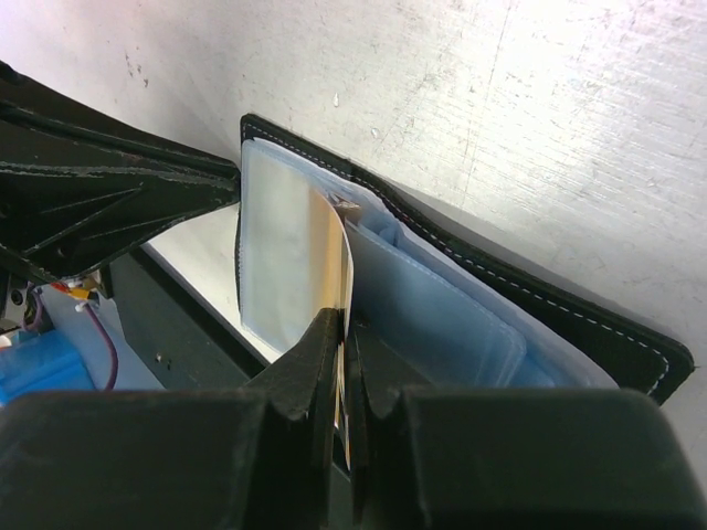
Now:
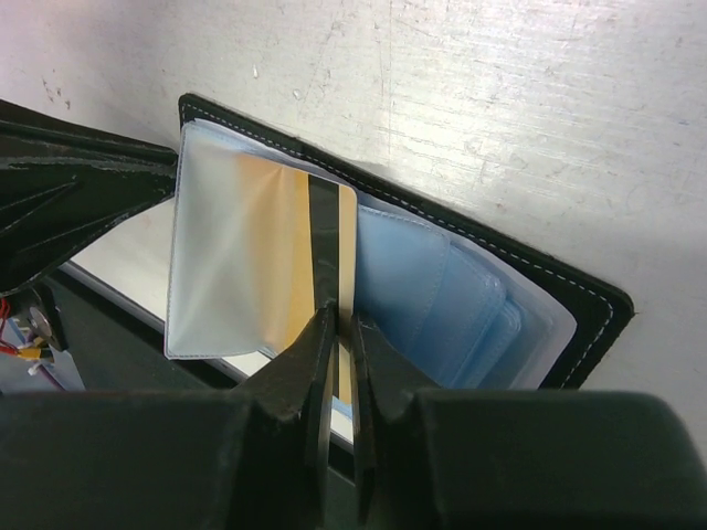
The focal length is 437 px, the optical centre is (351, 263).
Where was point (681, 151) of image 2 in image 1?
out of view
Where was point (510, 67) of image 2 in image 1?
[609, 168]
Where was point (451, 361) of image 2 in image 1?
hidden
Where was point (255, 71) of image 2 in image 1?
[336, 100]
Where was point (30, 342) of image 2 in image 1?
[79, 281]
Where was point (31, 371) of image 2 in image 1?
[78, 308]
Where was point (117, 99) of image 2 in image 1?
[194, 90]
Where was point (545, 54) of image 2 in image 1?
[651, 164]
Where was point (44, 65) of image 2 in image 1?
[129, 41]
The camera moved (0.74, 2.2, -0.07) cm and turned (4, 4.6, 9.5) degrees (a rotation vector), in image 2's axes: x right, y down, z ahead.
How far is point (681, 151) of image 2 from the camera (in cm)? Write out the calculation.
Match in image 1: out of view, so can't triangulate
Depth: about 8.5 cm
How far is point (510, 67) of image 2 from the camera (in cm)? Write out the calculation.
Match in image 1: (609, 168)
Lens distortion: small
Corrected for the turn = (609, 168) rotated by (-4, -4.6, -9.5) degrees = (545, 167)
Parallax in y = 167 - 67 = 100 px
Pixels from centre = 167 - 263 = -96 px
Depth = (focal length * move down - pixels from centre * move ahead) / parallax = (437 * 2.2 - (-96) * (-0.07)) / 100 = (961.4 - 6.72) / 100 = 954.68 / 100 = 9.5 cm
